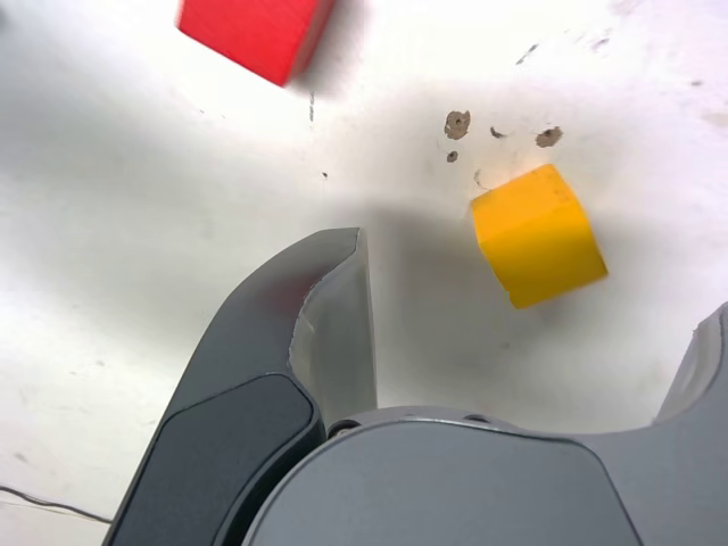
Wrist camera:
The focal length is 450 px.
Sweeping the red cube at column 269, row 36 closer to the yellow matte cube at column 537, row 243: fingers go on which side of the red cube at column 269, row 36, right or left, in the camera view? left
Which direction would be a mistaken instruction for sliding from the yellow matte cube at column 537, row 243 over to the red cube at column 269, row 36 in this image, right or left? right
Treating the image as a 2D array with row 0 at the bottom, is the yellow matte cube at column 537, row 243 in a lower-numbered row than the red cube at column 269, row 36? yes
